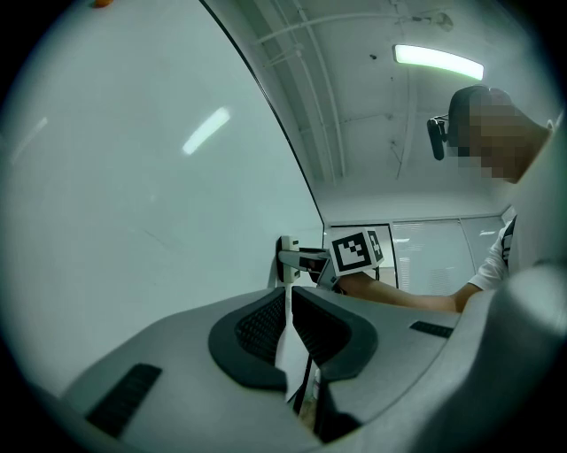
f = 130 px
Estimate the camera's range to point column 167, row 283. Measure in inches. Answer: I'd say 4.2 inches.
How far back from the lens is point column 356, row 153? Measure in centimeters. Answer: It's about 207.7 centimeters away.
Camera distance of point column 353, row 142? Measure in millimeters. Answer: Somewhere near 1911 millimeters.
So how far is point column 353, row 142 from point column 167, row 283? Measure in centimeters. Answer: Approximately 265.9 centimeters.
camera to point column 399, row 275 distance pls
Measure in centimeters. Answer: 130.9 centimeters, roughly.
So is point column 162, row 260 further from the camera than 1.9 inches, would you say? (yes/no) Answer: yes
